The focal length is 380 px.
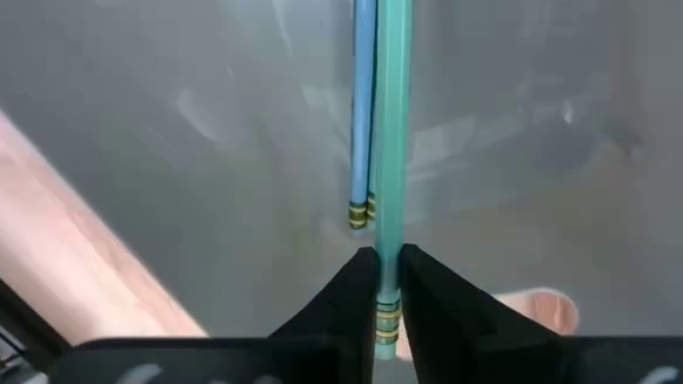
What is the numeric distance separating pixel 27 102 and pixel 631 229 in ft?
0.900

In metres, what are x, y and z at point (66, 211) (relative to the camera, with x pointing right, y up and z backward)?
(-0.153, -0.011, -0.214)

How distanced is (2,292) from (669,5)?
0.384 m

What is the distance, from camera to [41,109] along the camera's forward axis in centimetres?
17.9

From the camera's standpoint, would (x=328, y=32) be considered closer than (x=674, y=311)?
Yes

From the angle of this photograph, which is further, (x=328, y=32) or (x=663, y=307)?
(x=663, y=307)

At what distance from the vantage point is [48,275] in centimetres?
24.9

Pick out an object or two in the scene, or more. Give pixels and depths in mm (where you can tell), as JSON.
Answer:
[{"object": "teal pencil", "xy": [390, 121], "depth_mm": 92}, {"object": "yellow ferrule", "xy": [388, 322]}]

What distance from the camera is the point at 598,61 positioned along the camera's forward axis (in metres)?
0.125

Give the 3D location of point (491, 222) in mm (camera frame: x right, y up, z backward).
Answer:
(66, -13, -164)

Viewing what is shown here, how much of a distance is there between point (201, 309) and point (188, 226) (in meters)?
0.068

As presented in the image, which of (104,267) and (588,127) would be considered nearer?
(588,127)

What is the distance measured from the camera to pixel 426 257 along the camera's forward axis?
0.096m

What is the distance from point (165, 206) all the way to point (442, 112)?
145 millimetres

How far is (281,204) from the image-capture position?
183mm

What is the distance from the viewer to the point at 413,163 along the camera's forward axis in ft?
0.515

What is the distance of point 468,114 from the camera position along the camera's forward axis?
14.2cm

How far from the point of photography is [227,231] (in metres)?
0.200
